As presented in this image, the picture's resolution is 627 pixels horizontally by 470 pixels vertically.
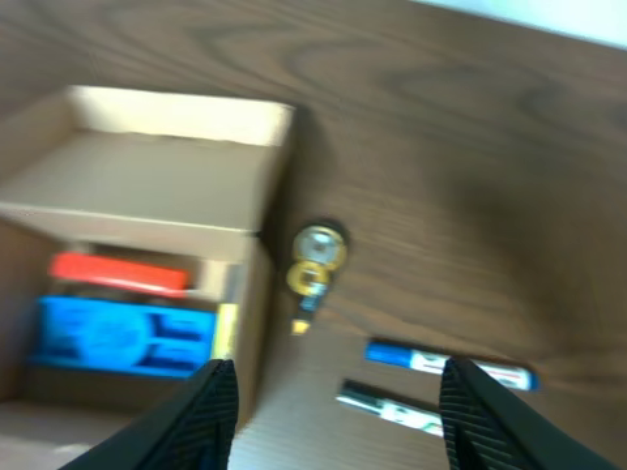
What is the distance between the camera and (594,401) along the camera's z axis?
1.102ft

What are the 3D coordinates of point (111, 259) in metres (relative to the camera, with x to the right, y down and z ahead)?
(-0.161, 0.019, 0.348)

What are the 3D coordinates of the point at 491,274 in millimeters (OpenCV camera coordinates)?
(158, 35, 366)

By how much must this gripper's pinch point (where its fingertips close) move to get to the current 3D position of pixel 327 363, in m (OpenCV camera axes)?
(0.007, 0.073, 0.259)

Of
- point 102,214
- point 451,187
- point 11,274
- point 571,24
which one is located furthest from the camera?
point 571,24

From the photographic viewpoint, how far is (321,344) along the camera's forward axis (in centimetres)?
35.8

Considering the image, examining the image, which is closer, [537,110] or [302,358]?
[302,358]

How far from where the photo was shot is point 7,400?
346 millimetres

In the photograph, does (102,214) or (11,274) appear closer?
(102,214)

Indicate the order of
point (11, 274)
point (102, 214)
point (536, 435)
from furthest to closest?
point (11, 274) > point (102, 214) > point (536, 435)

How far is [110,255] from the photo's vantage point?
38.3cm

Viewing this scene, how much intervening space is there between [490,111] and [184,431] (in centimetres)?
41.8

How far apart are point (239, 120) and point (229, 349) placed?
205 millimetres

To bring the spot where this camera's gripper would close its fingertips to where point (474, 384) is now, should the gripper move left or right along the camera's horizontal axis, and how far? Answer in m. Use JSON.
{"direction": "right", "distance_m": 0.025}

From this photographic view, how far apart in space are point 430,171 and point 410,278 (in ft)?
0.340

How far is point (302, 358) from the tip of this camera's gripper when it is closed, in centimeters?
27.0

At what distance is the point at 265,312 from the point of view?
0.361 m

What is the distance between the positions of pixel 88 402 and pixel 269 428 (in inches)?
5.91

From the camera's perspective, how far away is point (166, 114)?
15.13 inches

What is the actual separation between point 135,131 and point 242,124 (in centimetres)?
10.2

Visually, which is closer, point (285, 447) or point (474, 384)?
point (474, 384)

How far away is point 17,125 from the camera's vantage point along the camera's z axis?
0.342 meters

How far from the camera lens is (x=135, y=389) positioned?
0.353 metres

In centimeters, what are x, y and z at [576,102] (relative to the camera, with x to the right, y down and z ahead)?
(26.2, -13.2, 40.4)

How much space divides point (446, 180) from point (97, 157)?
30.4 cm

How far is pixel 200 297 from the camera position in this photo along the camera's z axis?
37.1 centimetres

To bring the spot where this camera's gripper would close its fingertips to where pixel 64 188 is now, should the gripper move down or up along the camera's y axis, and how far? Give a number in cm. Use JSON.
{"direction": "up", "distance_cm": 6.8}
